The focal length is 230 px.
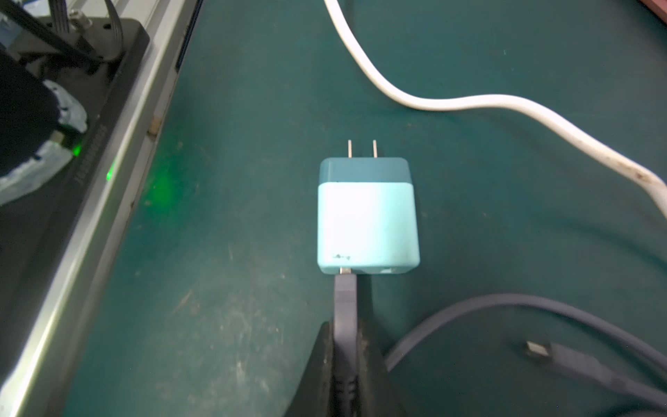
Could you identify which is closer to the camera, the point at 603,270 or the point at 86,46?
the point at 603,270

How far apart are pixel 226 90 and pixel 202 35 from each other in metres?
0.060

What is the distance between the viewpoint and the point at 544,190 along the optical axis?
0.431ft

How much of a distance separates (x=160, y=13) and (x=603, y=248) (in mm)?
314

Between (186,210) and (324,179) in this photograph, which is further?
(186,210)

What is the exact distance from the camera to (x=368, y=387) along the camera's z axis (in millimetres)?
63

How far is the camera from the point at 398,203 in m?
0.097

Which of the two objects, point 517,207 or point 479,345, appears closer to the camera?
point 479,345

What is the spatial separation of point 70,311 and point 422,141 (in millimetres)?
184

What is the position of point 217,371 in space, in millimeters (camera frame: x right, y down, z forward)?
(-49, 62, 92)

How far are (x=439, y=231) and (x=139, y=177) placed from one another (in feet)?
0.536

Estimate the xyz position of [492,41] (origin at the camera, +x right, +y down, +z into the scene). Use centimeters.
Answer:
(11.7, -11.9, 18.3)

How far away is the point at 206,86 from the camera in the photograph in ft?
0.505

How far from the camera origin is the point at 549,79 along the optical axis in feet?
0.551

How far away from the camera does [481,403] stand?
91mm

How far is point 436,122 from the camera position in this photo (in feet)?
0.481

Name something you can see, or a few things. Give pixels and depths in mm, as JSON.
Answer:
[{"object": "charger", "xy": [367, 224], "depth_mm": 93}]

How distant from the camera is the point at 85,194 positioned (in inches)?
4.49
